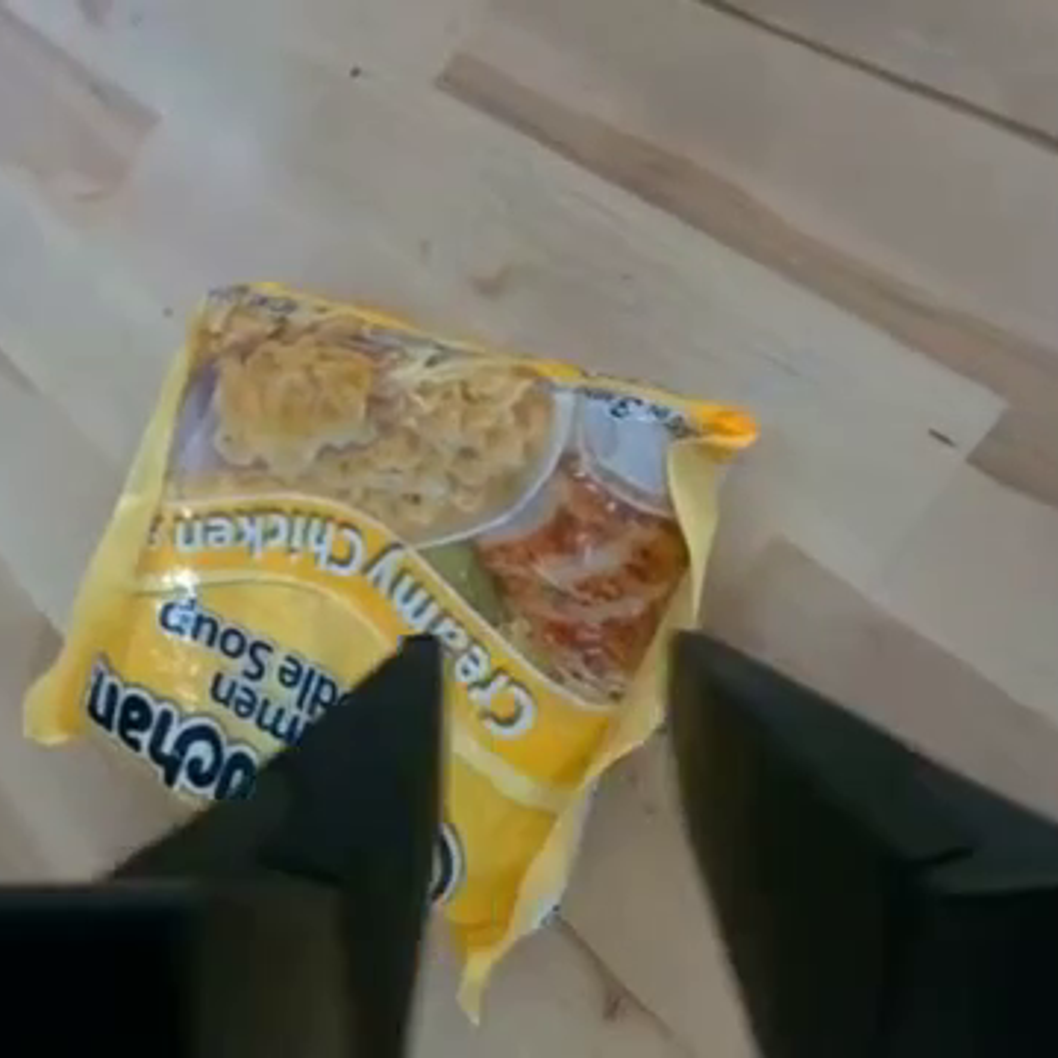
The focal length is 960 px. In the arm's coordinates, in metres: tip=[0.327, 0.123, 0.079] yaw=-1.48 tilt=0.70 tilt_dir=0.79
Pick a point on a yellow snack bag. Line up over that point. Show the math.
Yellow snack bag: pixel (404, 483)
Spot straight below the gripper: (754, 680)
Error right in the image ≈ -0.054 m
Error up in the image ≈ 0.036 m
Image right, in the arm's axes = (cos(yaw), sin(yaw)) = (cos(-1.48), sin(-1.48)) = (0.091, -0.996)
Image up, in the arm's axes = (-sin(yaw), cos(yaw)) = (0.996, 0.091)
Move = error right * image right + error up * image up = -0.054 * (0.091, -0.996) + 0.036 * (0.996, 0.091) = (0.031, 0.057) m
New position = tip + move = (0.327, 0.123) + (0.031, 0.057) = (0.358, 0.180) m
Length of the move = sqrt(0.031^2 + 0.057^2) = 0.065 m
Lined up before the move (within 0.02 m)? 0.065 >= 0.02, so no
